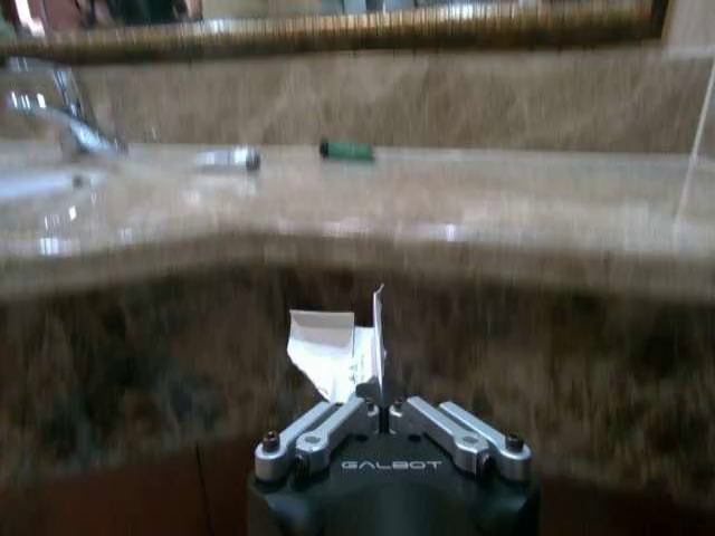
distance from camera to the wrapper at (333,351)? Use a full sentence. Judging by eye, the wrapper at (333,351) is 25.2 centimeters from the camera.
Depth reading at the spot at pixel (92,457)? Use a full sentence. From where the picture was taken, the spot at pixel (92,457) is about 39.6 centimeters away.
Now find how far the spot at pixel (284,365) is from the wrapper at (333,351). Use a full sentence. The distance of the wrapper at (333,351) from the spot at pixel (284,365) is about 13.8 centimeters.
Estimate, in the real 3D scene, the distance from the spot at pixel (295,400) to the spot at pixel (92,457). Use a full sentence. The spot at pixel (92,457) lies at a distance from the spot at pixel (295,400) of about 23.2 centimeters.
